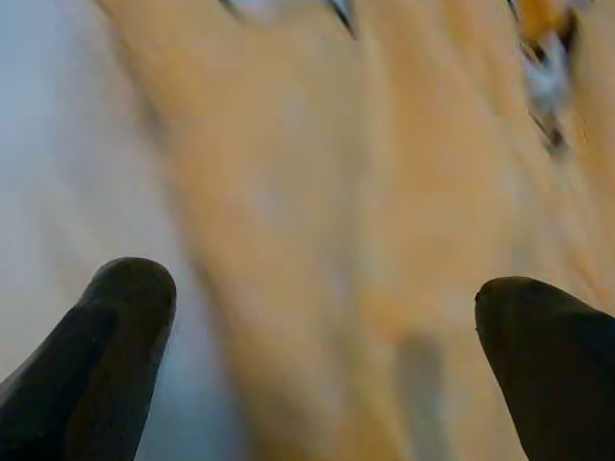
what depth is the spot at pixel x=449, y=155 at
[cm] It's roughly 18.1cm from the lens.
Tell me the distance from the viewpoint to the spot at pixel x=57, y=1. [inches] Roughly 6.4in from the viewpoint.
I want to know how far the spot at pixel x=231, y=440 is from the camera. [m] Maybe 0.109m.
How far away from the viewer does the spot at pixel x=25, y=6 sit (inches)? The spot at pixel x=25, y=6 sits about 6.2in away.
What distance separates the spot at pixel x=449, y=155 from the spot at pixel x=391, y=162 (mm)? About 30mm apart.
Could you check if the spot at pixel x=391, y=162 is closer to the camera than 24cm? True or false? True
